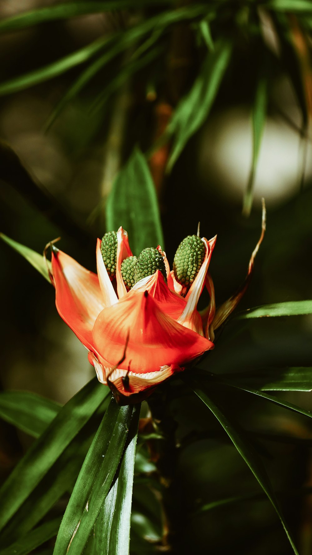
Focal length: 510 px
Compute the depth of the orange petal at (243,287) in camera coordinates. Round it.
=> 10 inches
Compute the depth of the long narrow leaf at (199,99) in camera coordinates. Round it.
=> 17 inches
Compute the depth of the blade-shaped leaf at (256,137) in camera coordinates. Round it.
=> 16 inches
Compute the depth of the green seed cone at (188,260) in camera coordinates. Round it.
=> 10 inches
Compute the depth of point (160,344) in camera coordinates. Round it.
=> 9 inches
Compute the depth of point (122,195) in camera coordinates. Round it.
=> 13 inches
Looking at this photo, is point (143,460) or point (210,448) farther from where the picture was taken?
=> point (210,448)
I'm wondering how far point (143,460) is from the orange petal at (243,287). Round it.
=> 6 inches
